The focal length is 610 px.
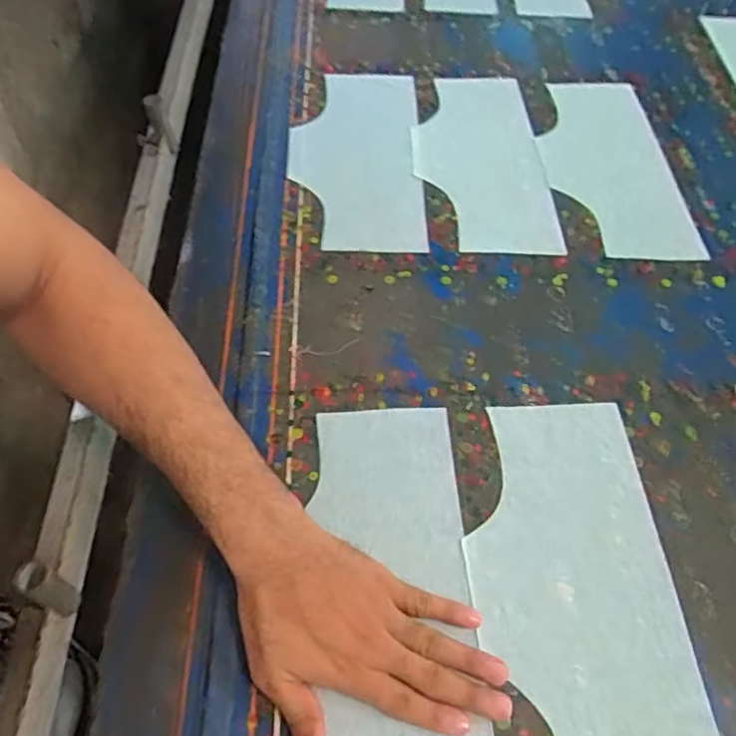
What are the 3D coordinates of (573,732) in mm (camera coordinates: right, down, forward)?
(136, 241, 403)

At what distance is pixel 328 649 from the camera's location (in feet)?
1.28

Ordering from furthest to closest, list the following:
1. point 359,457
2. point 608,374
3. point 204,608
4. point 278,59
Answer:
point 278,59
point 608,374
point 359,457
point 204,608

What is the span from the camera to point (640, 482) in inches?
19.99

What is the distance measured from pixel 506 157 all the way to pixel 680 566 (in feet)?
1.57

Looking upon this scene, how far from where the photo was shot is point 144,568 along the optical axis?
0.45 metres

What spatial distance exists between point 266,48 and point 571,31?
0.47m

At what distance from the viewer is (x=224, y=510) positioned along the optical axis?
15.22 inches

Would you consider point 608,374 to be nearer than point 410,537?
No

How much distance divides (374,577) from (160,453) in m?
0.17

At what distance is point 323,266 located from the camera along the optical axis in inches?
24.10

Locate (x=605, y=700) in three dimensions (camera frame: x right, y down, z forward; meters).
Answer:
(0.161, 0.225, 0.413)

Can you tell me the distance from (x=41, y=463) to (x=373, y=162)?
3.434ft

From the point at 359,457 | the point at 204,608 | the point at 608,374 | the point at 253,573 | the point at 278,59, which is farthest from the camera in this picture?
the point at 278,59

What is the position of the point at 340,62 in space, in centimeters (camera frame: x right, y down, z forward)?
(-3.6, -40.4, 80.5)

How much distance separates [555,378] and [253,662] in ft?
1.13

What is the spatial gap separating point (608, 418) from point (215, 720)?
38.8cm

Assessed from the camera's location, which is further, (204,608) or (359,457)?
(359,457)

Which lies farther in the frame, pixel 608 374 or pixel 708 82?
pixel 708 82

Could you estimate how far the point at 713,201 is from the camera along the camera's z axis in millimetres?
713

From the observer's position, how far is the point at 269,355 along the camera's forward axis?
55.2 cm

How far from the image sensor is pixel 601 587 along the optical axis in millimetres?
453

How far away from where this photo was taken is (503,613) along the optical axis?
44.1 cm
